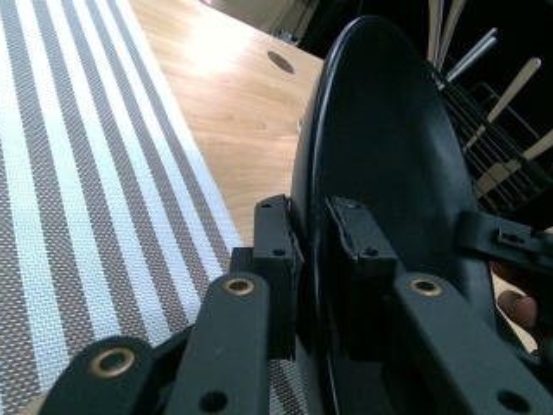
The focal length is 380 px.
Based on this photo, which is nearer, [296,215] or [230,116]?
[296,215]

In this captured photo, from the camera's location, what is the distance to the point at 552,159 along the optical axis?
3.524ft

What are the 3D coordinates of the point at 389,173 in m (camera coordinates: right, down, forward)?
(0.065, -0.019, 0.216)

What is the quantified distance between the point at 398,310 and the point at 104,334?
0.139 metres

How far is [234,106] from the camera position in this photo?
1.215ft

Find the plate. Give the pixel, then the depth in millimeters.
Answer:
[393,173], 218 millimeters

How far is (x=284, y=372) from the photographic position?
0.204m

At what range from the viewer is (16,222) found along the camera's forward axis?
0.555 feet

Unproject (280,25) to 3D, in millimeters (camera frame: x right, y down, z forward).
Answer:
(23, -975, 1997)

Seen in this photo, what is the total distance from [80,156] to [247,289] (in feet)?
0.611

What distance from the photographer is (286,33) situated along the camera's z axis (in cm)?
205.2

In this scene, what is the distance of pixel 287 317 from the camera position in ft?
0.256

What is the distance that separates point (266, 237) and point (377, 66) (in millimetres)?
153

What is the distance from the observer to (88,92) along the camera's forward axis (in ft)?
0.837

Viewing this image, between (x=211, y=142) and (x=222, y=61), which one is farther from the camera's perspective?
(x=222, y=61)

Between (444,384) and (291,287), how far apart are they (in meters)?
0.035

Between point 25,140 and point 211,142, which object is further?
point 211,142

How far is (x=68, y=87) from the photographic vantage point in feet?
0.807
